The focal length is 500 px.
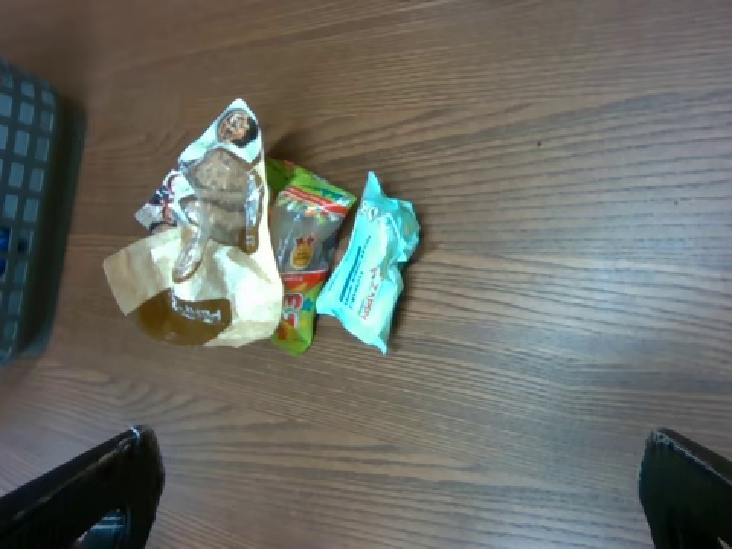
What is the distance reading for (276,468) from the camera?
467 millimetres

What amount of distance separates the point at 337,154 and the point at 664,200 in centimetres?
27.6

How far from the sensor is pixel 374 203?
15.60 inches

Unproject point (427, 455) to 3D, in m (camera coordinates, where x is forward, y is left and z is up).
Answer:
(0.398, -0.051, -0.146)

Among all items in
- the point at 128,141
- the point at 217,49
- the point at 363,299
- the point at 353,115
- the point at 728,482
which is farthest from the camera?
the point at 128,141

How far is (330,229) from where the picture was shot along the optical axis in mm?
400

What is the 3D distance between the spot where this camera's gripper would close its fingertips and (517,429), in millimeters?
303

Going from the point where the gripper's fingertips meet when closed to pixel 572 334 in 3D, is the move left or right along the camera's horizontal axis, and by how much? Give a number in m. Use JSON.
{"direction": "right", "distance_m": 0.145}

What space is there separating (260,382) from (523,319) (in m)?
0.26

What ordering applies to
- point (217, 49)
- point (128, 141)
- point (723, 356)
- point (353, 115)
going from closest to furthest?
point (723, 356)
point (353, 115)
point (217, 49)
point (128, 141)

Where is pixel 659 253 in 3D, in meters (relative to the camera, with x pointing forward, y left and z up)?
(0.328, -0.203, 0.014)

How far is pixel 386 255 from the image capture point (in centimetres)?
38.2

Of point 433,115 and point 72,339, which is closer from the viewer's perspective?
point 433,115

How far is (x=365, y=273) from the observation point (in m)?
0.39

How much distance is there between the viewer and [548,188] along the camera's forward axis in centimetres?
36.8

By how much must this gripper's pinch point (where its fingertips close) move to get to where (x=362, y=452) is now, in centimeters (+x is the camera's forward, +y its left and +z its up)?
(33.2, 0.9, -11.8)

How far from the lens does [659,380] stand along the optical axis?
32.2cm

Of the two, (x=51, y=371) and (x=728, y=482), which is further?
(x=51, y=371)

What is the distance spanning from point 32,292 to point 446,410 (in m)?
0.53

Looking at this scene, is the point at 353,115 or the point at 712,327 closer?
the point at 712,327

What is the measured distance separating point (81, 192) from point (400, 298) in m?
0.47

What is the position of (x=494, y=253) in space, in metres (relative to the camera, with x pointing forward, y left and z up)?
(0.384, -0.102, 0.016)

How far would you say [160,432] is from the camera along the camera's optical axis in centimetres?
54.3

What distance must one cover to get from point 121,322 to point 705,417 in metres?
0.58

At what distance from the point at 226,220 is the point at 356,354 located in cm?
15.7

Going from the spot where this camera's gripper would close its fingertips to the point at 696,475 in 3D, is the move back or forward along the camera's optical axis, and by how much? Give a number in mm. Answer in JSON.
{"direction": "back", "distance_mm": 21}

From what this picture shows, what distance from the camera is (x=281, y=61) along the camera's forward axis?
507mm
